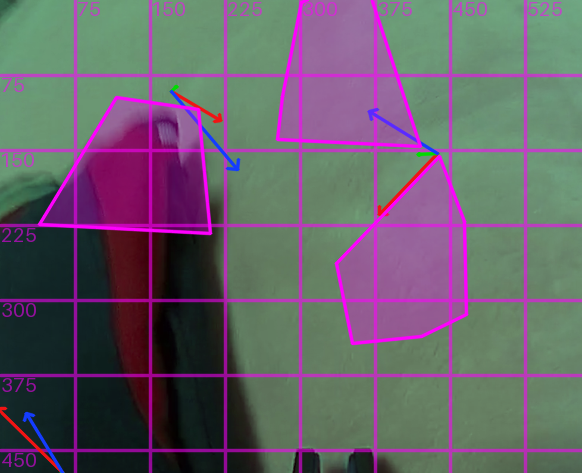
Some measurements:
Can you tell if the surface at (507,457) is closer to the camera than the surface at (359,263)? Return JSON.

{"answer": true}

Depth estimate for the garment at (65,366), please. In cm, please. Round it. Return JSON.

{"answer_cm": 14}

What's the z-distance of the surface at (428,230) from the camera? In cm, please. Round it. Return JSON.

{"answer_cm": 14}

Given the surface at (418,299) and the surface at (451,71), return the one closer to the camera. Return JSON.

{"answer": "surface at (418,299)"}

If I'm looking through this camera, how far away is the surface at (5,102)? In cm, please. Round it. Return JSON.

{"answer_cm": 53}

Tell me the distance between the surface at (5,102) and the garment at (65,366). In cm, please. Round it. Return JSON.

{"answer_cm": 55}

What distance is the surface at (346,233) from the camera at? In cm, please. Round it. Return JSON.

{"answer_cm": 15}

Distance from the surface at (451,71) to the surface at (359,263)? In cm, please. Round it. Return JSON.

{"answer_cm": 8}

